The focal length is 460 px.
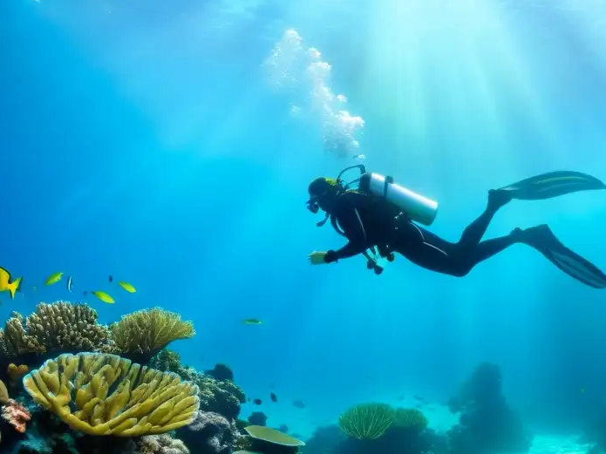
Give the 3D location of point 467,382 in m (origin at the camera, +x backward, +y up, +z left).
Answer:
(-27.25, -9.17, -9.85)

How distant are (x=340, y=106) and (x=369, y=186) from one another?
1278 inches

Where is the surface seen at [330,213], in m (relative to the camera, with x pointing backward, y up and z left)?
(-7.66, 0.23, -0.49)

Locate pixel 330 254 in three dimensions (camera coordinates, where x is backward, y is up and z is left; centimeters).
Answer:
(-709, -40, -44)

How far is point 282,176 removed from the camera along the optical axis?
5727 centimetres

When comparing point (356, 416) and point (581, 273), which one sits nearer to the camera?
point (581, 273)

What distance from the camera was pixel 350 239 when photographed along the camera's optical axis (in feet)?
24.1

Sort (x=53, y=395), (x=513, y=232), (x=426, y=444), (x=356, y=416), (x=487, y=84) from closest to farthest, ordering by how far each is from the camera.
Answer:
(x=53, y=395) → (x=513, y=232) → (x=356, y=416) → (x=426, y=444) → (x=487, y=84)

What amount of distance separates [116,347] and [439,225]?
68088 mm

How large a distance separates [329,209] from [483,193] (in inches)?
2014

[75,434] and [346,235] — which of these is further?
[346,235]

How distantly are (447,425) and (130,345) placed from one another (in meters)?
33.4

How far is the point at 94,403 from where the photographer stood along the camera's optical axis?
12.8 ft

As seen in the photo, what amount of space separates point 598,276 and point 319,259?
485 centimetres

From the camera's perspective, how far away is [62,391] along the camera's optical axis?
401 cm

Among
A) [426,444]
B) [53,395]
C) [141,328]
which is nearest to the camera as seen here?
[53,395]

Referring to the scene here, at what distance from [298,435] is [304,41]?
2501cm

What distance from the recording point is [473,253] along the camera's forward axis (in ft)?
25.7

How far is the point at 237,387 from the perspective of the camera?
30.3ft

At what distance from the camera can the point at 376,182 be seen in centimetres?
767

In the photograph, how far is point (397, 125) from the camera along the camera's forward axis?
131ft

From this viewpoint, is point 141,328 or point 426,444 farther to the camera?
point 426,444

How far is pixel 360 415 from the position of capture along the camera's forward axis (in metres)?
14.2
